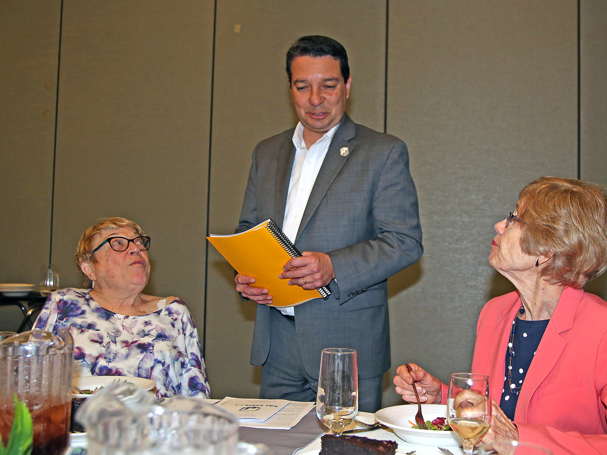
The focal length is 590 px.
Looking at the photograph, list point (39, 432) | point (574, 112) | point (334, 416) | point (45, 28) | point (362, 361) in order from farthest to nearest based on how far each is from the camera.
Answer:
point (45, 28) → point (574, 112) → point (362, 361) → point (334, 416) → point (39, 432)

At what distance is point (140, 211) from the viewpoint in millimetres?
4629

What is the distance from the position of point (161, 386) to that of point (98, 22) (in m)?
3.64

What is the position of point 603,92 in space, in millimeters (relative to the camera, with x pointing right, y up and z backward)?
(2032, 916, -3907)

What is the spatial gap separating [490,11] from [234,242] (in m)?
2.96

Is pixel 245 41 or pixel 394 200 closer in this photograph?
pixel 394 200

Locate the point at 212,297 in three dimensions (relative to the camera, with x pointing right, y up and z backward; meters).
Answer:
(-0.68, -0.53, -4.46)

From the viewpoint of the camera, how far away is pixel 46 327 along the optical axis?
2266 millimetres

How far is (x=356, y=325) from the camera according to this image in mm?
2280

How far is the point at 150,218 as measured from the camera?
460 centimetres

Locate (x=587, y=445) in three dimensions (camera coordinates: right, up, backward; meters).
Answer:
(0.56, -0.43, -1.14)

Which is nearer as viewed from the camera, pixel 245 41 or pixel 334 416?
pixel 334 416

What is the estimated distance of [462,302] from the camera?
4080 mm

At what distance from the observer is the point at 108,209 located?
4.70m

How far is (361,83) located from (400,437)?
3.35m

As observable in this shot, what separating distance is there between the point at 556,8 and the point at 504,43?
41 centimetres

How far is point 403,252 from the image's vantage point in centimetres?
225

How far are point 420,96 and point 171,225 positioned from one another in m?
2.10

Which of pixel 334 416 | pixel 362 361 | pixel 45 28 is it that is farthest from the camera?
pixel 45 28

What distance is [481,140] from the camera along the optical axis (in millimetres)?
4091

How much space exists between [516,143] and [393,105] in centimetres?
90

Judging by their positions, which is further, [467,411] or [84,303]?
[84,303]

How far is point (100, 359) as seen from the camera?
7.17 ft
